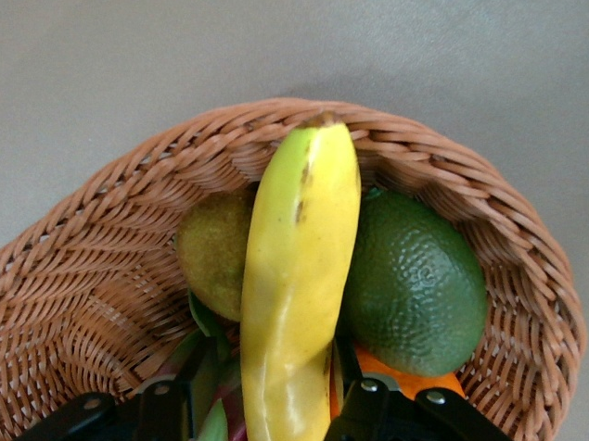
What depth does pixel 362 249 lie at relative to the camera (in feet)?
0.484

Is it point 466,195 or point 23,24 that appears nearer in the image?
point 466,195

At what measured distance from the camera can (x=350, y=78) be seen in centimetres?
18.7

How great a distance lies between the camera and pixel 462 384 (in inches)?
7.49

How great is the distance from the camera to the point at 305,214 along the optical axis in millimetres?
116

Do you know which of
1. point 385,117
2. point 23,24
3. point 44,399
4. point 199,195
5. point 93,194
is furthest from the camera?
point 44,399

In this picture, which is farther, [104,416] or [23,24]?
[23,24]

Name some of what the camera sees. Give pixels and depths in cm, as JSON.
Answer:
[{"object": "brownish-green fruit", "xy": [214, 258], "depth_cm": 16.4}, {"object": "dark green avocado", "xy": [416, 282], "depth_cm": 13.8}, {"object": "wicker basket", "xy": [91, 258], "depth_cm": 18.9}, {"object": "yellow banana", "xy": [295, 276], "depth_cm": 12.3}]

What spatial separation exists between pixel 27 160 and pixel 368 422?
240 millimetres

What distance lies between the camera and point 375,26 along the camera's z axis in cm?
17.9

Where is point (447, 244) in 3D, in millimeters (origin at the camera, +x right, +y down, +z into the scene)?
(60, 9, 141)

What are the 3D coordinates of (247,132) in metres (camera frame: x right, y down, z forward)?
(-0.018, -0.033, 0.135)

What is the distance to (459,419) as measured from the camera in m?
0.095

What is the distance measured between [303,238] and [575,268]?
0.593 ft

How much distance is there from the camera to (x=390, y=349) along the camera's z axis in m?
0.146

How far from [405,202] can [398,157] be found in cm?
2.7

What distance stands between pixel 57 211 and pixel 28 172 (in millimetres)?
94

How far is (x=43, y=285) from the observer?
0.616ft
